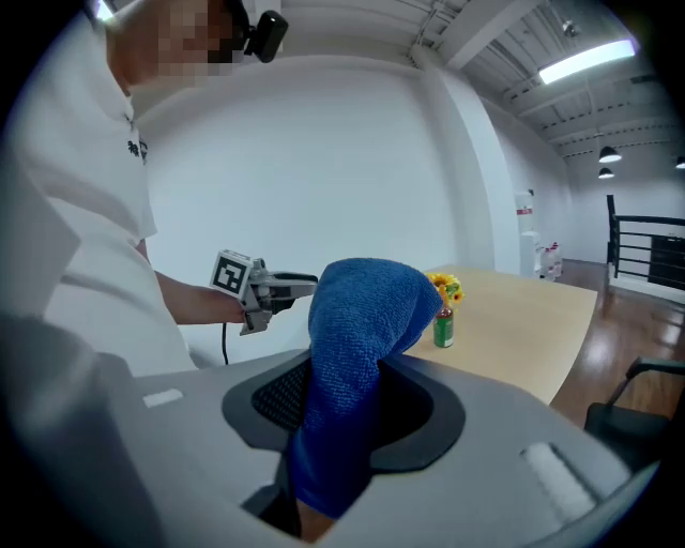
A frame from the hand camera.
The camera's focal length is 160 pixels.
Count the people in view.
There is one person in view.

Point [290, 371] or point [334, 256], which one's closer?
Point [290, 371].

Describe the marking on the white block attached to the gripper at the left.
It has a black-and-white square pattern that looks like a coded marker.

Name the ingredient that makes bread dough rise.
Yeast

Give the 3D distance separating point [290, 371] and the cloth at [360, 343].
0.040 metres.

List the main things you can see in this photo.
I can see a blue cloth, a light wooden table, yellow flowers in a small bottle, a dark chair, a black railing and a person holding a gripper.

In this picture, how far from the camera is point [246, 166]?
0.732 metres.

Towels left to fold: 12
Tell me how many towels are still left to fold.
There are 12 towels left to fold.

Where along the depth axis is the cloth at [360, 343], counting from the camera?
0.085 metres.

